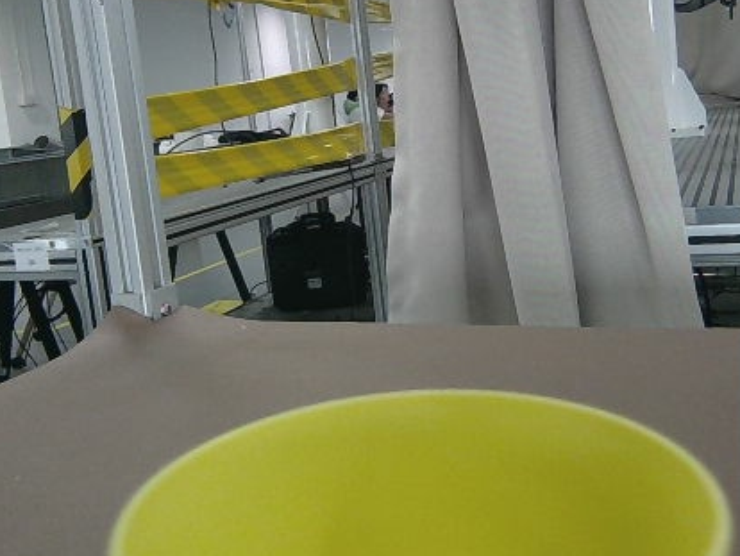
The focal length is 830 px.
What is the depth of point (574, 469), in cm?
12.9
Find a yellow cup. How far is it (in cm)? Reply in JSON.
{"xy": [454, 503], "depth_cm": 14.0}
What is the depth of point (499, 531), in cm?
13.7
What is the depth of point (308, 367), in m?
0.446
